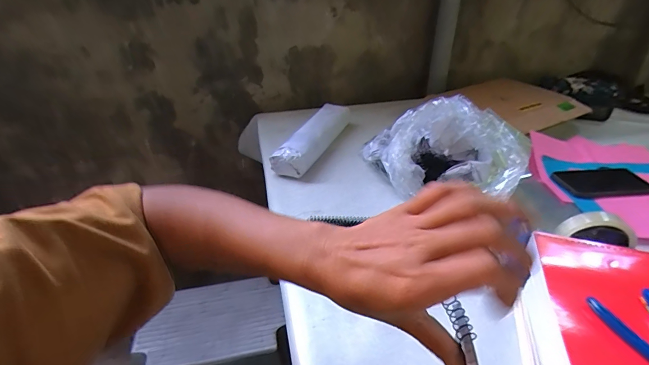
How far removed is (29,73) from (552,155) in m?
1.307

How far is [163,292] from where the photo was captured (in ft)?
0.952

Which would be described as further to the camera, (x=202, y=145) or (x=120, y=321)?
(x=202, y=145)

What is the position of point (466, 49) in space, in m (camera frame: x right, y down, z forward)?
(0.475, -0.446, 1.158)

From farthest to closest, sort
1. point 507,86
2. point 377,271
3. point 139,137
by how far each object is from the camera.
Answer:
point 139,137 > point 507,86 > point 377,271

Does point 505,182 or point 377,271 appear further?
point 505,182

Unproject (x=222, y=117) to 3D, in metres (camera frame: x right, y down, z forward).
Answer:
(-0.304, -0.194, 1.026)

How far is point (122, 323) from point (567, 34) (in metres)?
1.454

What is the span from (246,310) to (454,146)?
679 mm

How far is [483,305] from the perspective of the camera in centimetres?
45.5

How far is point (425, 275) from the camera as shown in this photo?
0.628 ft

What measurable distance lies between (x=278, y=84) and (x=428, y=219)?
3.008 feet

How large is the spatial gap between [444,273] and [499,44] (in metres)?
1.226

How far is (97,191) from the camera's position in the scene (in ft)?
0.964

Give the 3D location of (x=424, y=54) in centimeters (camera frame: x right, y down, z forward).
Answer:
(32.0, -41.1, 111.2)

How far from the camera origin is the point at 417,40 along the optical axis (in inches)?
42.48

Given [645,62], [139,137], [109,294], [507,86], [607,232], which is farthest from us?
[645,62]

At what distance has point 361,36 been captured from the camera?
3.449ft

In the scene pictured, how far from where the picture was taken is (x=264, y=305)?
94.4 cm

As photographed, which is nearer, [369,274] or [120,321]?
[369,274]

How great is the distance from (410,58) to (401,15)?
14.6cm

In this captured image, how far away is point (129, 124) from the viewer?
41.42 inches

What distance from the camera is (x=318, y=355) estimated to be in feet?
1.342
